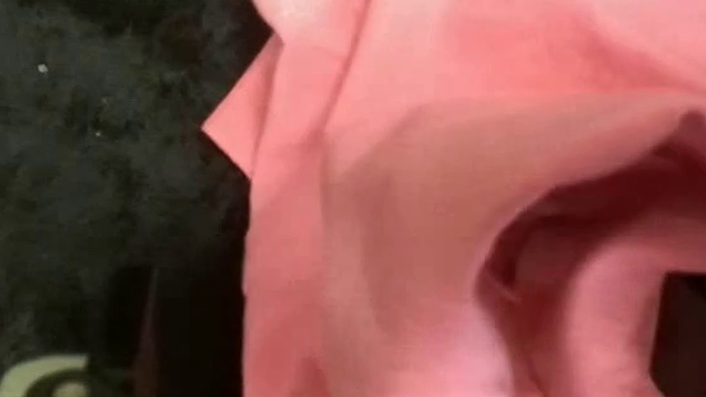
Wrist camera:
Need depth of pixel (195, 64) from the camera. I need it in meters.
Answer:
approx. 0.232 meters
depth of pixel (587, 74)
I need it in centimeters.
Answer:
approx. 19.2 centimeters
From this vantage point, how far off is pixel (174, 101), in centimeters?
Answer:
approx. 23.2 centimeters
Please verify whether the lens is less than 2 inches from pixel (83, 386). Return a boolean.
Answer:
false
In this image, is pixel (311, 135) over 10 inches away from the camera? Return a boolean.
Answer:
false
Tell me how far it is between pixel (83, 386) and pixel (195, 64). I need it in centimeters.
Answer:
approx. 13.2 centimeters
